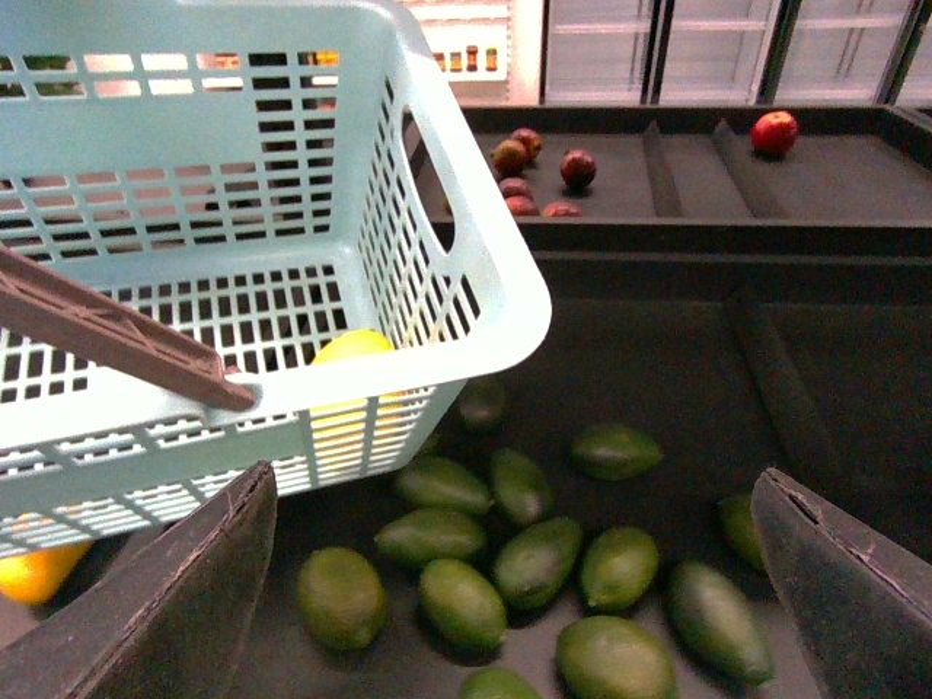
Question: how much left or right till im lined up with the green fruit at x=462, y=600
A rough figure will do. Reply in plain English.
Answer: The TCP must translate sideways to align with the green fruit at x=462, y=600, by 11 mm left.

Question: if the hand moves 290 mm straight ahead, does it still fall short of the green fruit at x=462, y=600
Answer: No

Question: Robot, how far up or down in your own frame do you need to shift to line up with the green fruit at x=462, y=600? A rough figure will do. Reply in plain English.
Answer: In the wrist view, the vertical jog that puts the tool tip in line with the green fruit at x=462, y=600 is 278 mm down.

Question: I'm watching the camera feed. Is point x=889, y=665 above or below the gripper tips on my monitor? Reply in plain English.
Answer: In the photo, point x=889, y=665 is below the gripper tips.

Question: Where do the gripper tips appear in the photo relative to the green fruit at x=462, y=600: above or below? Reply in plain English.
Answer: The gripper tips appear above the green fruit at x=462, y=600 in the photo.

